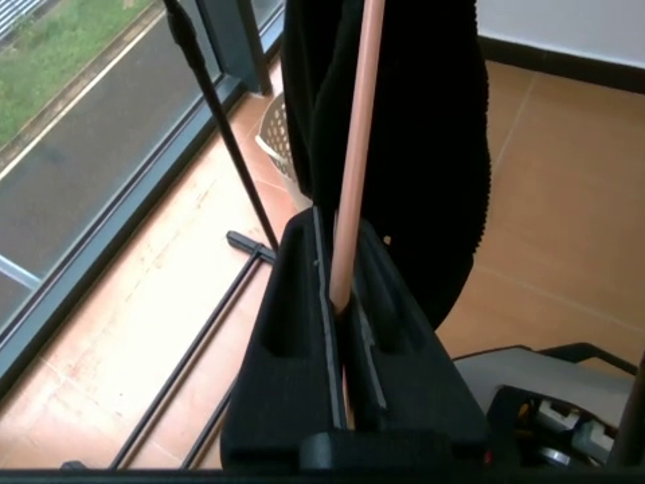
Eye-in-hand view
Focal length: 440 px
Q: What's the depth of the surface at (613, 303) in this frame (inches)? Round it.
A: The depth of the surface at (613, 303) is 46 in.
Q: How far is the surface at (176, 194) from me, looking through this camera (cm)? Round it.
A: From the viewpoint of this photo, the surface at (176, 194) is 148 cm away.
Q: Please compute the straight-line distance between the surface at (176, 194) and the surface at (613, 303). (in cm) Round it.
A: The distance from the surface at (176, 194) to the surface at (613, 303) is 133 cm.
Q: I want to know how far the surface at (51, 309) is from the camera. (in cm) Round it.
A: The distance from the camera to the surface at (51, 309) is 125 cm.
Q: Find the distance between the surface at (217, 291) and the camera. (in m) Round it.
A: The camera is separated from the surface at (217, 291) by 1.29 m.
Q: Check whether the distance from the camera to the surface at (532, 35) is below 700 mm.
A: No
